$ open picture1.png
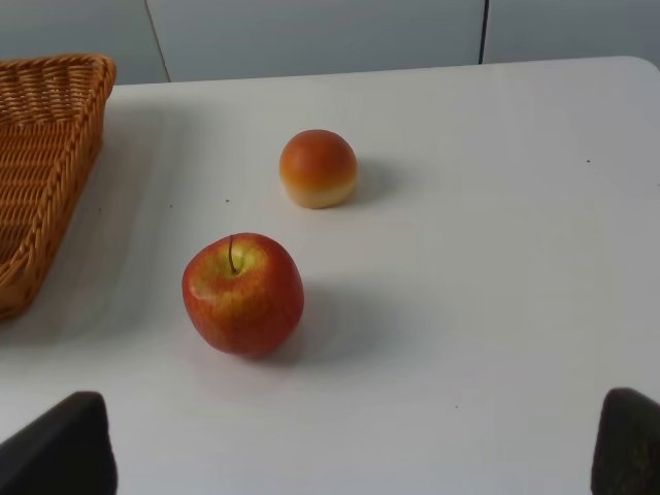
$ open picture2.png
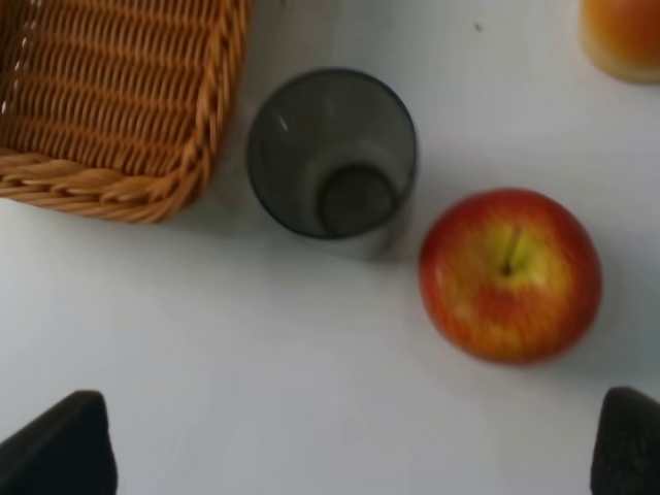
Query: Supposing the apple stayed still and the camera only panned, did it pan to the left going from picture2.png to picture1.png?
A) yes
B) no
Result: B) no
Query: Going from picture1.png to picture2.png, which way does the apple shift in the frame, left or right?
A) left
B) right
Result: B) right
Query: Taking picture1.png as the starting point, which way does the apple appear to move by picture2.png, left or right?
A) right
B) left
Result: A) right
